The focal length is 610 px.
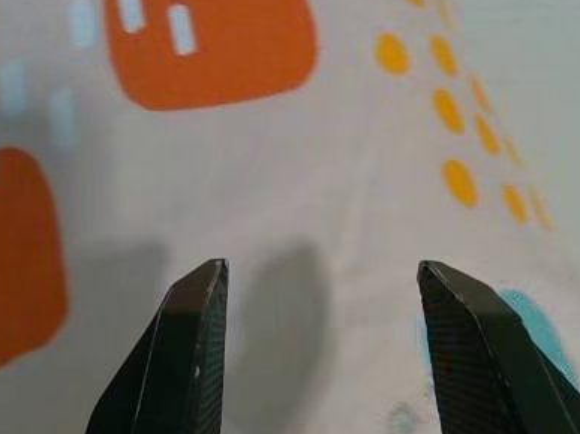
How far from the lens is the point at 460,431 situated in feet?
0.308

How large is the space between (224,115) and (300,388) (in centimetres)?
8.2

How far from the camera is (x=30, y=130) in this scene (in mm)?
180

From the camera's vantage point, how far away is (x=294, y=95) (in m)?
0.189

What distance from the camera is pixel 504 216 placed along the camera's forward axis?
0.200 m

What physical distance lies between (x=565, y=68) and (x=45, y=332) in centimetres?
35.9

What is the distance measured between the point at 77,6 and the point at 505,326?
16.9 centimetres

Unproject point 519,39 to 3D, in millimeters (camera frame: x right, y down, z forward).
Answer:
(149, -115, 392)

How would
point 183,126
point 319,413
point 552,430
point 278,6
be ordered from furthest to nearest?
point 278,6, point 183,126, point 319,413, point 552,430

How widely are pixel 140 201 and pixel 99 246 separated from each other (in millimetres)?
17

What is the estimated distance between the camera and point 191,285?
0.100m

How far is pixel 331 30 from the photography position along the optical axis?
204mm

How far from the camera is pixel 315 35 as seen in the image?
0.200 metres

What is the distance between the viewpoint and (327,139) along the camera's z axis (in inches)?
7.30

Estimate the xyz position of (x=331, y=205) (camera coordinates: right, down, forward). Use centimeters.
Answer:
(1.2, -0.3, 17.7)

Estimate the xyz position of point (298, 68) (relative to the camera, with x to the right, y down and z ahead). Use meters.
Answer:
(0.003, -0.048, 0.193)

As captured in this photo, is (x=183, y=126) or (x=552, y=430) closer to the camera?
(x=552, y=430)

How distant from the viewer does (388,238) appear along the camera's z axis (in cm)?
17.8

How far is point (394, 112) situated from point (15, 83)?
122 millimetres

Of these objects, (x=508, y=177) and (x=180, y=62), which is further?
(x=508, y=177)

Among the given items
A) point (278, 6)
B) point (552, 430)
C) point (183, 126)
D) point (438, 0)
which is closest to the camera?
point (552, 430)

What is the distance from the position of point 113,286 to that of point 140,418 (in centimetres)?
9.4

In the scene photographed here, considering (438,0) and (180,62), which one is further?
(438,0)
